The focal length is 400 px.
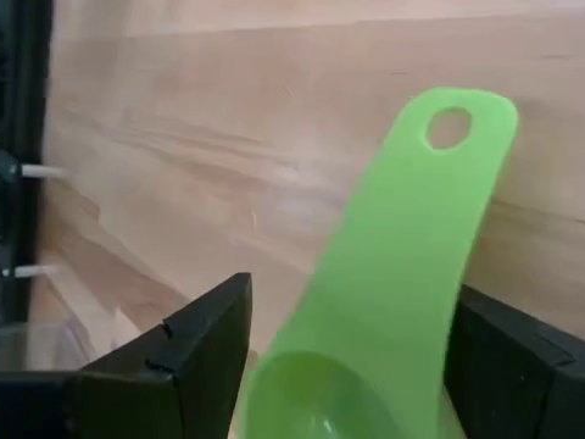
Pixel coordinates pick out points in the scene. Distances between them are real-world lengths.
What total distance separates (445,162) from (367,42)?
0.056 m

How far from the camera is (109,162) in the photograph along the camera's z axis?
11.37 inches

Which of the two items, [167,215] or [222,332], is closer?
[222,332]

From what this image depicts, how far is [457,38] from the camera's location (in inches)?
4.37

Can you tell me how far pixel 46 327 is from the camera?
39.7 centimetres

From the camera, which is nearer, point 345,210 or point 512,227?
point 512,227

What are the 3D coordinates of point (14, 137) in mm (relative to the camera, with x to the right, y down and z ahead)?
(-291, -86, 416)

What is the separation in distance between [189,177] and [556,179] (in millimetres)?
168

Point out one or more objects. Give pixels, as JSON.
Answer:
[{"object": "bowl", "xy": [321, 390]}, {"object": "handle", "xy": [395, 329]}]

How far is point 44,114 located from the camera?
410 mm

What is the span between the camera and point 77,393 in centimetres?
3.6

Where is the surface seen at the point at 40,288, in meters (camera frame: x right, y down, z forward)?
(-0.263, 0.072, 0.416)

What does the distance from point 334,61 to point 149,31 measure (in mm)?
159

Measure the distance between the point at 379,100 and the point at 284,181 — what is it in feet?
0.166

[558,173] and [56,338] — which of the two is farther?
[56,338]

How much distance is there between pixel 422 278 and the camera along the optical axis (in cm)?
9.1

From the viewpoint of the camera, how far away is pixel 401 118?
0.120 meters

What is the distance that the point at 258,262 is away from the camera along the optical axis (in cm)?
17.1
